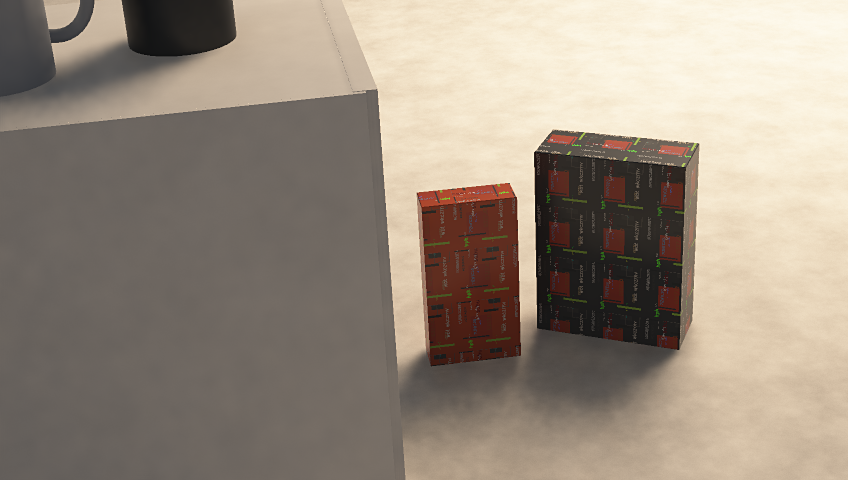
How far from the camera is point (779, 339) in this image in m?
1.438

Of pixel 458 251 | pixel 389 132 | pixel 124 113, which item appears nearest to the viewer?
pixel 124 113

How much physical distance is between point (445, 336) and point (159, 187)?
0.568 m

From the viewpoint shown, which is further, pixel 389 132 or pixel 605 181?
pixel 389 132

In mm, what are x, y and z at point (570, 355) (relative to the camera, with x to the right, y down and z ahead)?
(155, 122, 1431)

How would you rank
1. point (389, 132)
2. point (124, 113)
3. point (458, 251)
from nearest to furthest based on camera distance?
point (124, 113)
point (458, 251)
point (389, 132)

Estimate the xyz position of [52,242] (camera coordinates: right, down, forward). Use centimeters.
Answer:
(-24.7, 0.2, 90.1)

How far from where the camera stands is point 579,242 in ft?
4.651

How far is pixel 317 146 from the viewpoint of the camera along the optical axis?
90.2 cm

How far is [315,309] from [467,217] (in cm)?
42.4

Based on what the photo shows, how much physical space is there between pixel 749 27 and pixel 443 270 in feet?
4.031

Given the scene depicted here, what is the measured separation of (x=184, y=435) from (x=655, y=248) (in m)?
0.593

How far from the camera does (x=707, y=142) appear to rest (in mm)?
1933

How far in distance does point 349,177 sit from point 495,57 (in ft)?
4.728

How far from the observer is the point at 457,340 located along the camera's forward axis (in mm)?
1416

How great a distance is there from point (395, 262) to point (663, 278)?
14.80 inches

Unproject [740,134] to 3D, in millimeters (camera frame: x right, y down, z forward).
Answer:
(457, -152, 1953)

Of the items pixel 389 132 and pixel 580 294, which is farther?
pixel 389 132

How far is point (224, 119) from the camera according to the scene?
88.3 centimetres

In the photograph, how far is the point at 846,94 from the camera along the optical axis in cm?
207.5

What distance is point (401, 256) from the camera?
1660 mm

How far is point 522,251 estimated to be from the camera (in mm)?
1655

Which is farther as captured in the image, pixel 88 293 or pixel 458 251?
pixel 458 251
